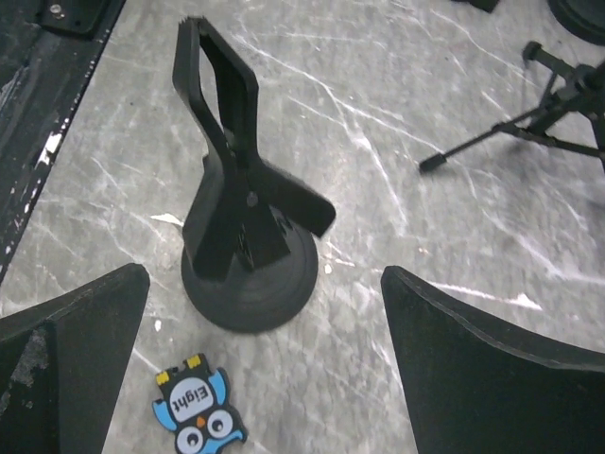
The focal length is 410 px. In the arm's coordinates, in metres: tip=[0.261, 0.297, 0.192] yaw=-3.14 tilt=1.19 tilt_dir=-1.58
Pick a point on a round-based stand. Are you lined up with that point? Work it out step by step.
Round-based stand: pixel (250, 303)
Spot straight below the gripper: (261, 276)
Gap right in the picture: about -0.011 m
Gap up in the picture: about 0.012 m (measured parallel to the ground, though from here the point appears below the landing spot)
Picture right, in the arm's axes = (cos(yaw), sin(yaw)) = (cos(-3.14), sin(-3.14)) = (-1.000, -0.002)
Picture up, in the arm's axes = (-sin(yaw), cos(yaw)) = (0.002, -1.000)
Move = gap right * picture right + gap up * picture up = -0.011 * (-1.000, -0.002) + 0.012 * (0.002, -1.000) = (0.011, -0.012) m
New position = tip + move = (0.261, 0.297) + (0.011, -0.012) = (0.272, 0.285) m
Length of the move = sqrt(0.011^2 + (-0.012)^2) = 0.016 m
Lined up (within 0.02 m)? 0.016 < 0.02, so yes
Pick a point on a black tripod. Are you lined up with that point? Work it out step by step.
Black tripod: pixel (591, 90)
Spot straight below the gripper: (261, 276)
Gap right in the picture: about 0.231 m
Gap up in the picture: about 0.153 m
Picture right, in the arm's axes = (cos(yaw), sin(yaw)) = (cos(-3.14), sin(-3.14)) = (-1.000, -0.002)
Picture up, in the arm's axes = (-sin(yaw), cos(yaw)) = (0.002, -1.000)
Move = gap right * picture right + gap up * picture up = 0.231 * (-1.000, -0.002) + 0.153 * (0.002, -1.000) = (-0.231, -0.153) m
New position = tip + move = (0.261, 0.297) + (-0.231, -0.153) = (0.030, 0.144) m
Length of the move = sqrt((-0.231)^2 + (-0.153)^2) = 0.277 m
Lined up (within 0.02 m)? 0.277 >= 0.02, so no
